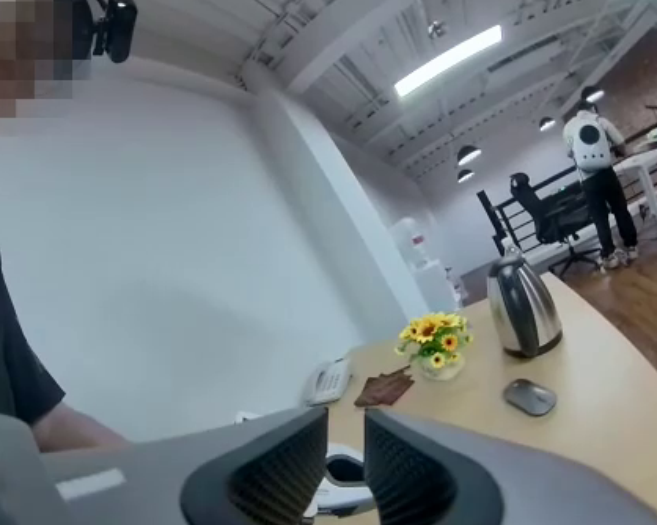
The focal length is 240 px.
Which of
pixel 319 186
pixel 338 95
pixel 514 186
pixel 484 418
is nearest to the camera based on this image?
pixel 484 418

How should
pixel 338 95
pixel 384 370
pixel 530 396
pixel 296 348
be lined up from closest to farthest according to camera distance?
pixel 530 396, pixel 384 370, pixel 296 348, pixel 338 95

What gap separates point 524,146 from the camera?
4.055 m

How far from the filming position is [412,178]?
205.38 inches

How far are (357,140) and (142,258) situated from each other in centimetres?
346.7

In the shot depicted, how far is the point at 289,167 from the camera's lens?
152.6 centimetres

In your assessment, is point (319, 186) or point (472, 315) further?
point (319, 186)

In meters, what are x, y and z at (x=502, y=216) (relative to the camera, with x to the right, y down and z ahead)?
(2.333, -0.698, 2.758)

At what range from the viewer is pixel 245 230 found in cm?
110.0

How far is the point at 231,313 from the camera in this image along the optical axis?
2.765ft

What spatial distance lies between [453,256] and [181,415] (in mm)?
5529

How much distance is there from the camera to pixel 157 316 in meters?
0.644

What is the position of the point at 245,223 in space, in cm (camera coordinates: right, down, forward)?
(-39.4, -18.8, 112.1)

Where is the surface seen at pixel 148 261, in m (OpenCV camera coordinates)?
(-0.598, -0.018, 0.700)

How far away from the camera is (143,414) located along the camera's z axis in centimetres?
47.5

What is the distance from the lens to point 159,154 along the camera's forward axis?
91.0 cm

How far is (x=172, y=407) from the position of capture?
53.6 centimetres

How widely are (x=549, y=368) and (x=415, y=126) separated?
15.682 feet

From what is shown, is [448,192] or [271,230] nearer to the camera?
[271,230]

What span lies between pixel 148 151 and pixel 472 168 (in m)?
5.643

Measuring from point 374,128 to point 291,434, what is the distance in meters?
3.872

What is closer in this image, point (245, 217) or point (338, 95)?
point (245, 217)

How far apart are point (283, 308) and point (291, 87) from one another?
1759mm
